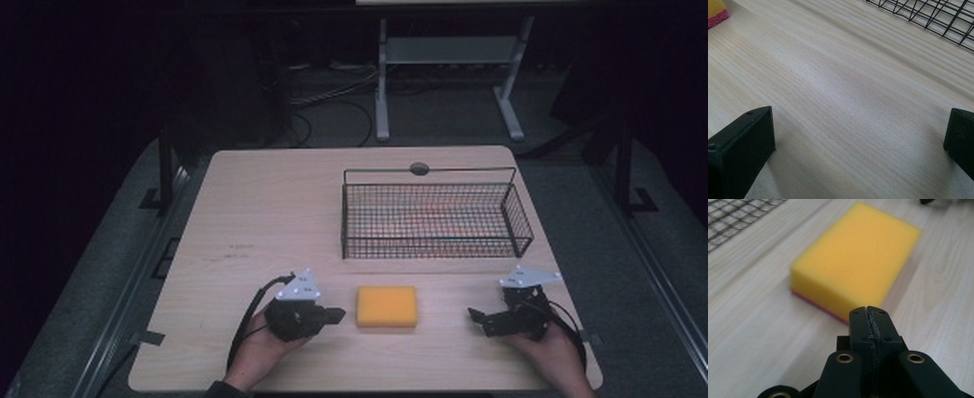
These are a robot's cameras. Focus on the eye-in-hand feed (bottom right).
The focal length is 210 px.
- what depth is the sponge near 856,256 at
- about 16.5 cm
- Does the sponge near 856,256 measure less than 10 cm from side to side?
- yes
